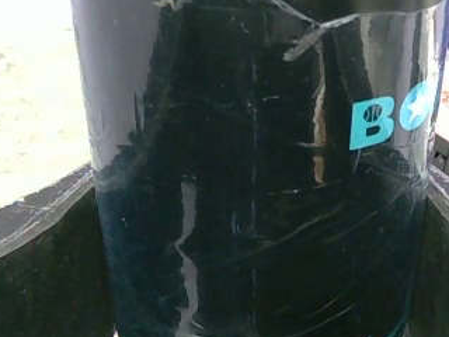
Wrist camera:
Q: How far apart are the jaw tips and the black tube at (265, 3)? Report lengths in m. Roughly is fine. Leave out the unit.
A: 0.09
